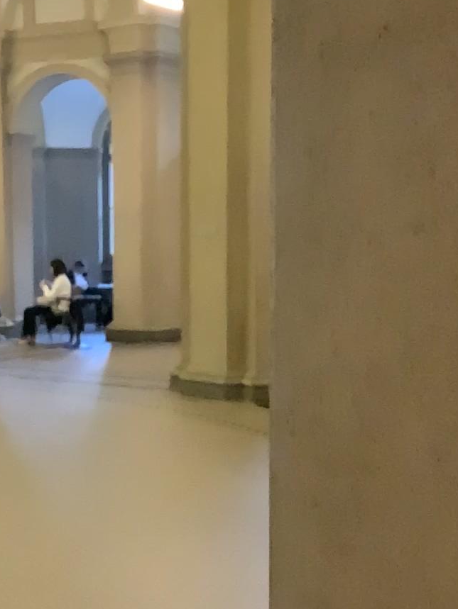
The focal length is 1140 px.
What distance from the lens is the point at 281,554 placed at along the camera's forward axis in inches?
67.5

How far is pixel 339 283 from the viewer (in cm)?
156

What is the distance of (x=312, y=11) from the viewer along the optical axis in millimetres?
1616

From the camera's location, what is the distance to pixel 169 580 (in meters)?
4.95

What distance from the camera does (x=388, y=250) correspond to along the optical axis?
146 centimetres

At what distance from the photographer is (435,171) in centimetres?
137

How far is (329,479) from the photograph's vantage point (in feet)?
5.23

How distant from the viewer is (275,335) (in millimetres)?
1717

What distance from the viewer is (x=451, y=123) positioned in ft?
4.42
